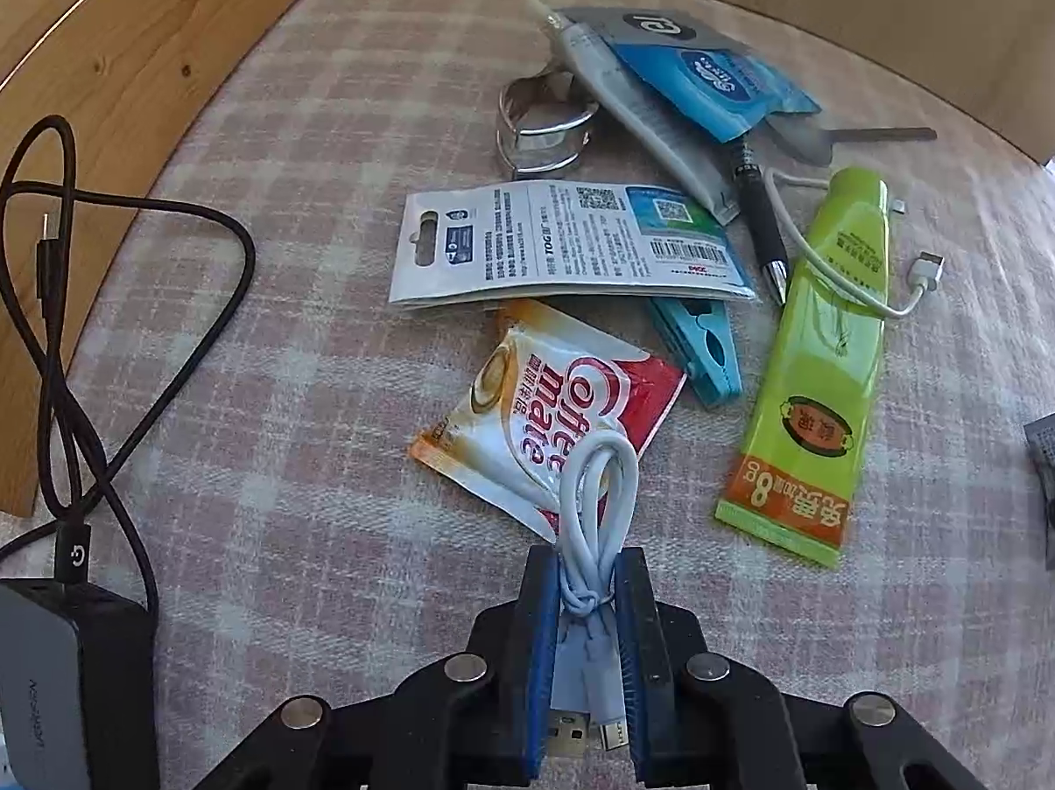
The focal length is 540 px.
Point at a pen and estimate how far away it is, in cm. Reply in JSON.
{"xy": [760, 214], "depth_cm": 20.2}
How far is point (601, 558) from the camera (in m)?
0.12
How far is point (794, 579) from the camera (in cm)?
16.5
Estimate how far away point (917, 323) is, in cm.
20.8
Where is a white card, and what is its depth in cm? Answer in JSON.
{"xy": [563, 249], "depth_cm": 16.9}
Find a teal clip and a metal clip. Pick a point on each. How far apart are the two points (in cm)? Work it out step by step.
Teal clip: at (699, 346), depth: about 17.3 cm
Metal clip: at (545, 127), depth: about 18.1 cm
Gap across the image: about 10.0 cm
Depth gap = 18.1 - 17.3 = 0.8 cm
Distance = sqrt(gap across the image^2 + depth gap^2) = sqrt(10.0^2 + 0.8^2) = 10.0 cm
